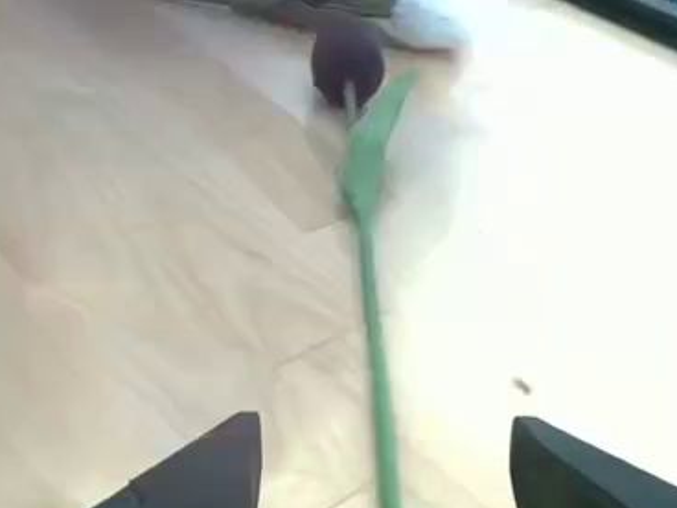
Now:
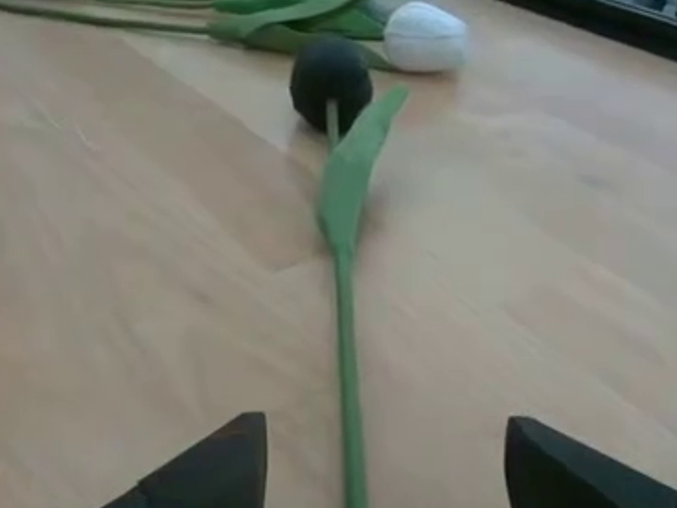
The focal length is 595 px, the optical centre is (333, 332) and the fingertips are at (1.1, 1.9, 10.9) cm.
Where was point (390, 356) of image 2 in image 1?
[406, 304]
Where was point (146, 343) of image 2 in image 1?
[209, 288]
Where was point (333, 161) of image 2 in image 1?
[355, 137]
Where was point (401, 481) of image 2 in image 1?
[430, 421]
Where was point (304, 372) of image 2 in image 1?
[338, 314]
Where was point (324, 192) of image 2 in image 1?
[348, 165]
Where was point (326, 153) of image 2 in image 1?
[345, 130]
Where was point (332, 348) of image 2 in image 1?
[358, 298]
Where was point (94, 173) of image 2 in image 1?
[145, 141]
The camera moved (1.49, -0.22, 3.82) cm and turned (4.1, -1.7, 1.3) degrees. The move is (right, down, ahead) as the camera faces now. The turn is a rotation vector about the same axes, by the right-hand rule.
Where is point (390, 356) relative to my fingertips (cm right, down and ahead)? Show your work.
Same point in image 1: (406, 304)
Lens distortion: small
Corrected for the turn = (406, 304) rotated by (-4.1, 1.7, -1.3) degrees = (424, 345)
Shift in x = 424 - 390 = 34 px
Pixels from centre = 424 - 333 = 91 px
Depth = (focal length · move right - pixels from centre · move ahead) / shift = (595 · 1.49 - 91 · 3.82) / 34 = (886.55 - 347.62) / 34 = 538.93 / 34 = 15.9 cm
Right of the camera = (x - centre x) · depth / focal length = (390 - 333) · 15.9 / 595 = 1.5 cm
Down from the camera = (y - centre y) · depth / focal length = (356 - 332) · 15.9 / 595 = 0.6 cm
From the fingertips = (right, down, depth) - fingertips = (1.5, 0.6, 15.9) - (1.1, 1.9, 10.9) = (0.4, -1.3, 5.0) cm
Between the fingers? no
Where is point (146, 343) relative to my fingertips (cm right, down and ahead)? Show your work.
Same point in image 1: (209, 288)
Lens distortion: small
Corrected for the turn = (209, 288) rotated by (-4.1, 1.7, -1.3) degrees = (227, 333)
Shift in x = 227 - 146 = 81 px
Pixels from centre = 227 - 333 = -106 px
Depth = (focal length · move right - pixels from centre · move ahead) / shift = (595 · 1.49 - (-106) · 3.82) / 81 = (886.55 - (-404.92)) / 81 = 1291.47 / 81 = 15.9 cm
Right of the camera = (x - centre x) · depth / focal length = (146 - 333) · 15.9 / 595 = -5.0 cm
Down from the camera = (y - centre y) · depth / focal length = (343 - 332) · 15.9 / 595 = 0.3 cm
From the fingertips = (right, down, depth) - fingertips = (-5.0, 0.3, 15.9) - (1.1, 1.9, 10.9) = (-6.1, -1.6, 5.0) cm
Between the fingers? no
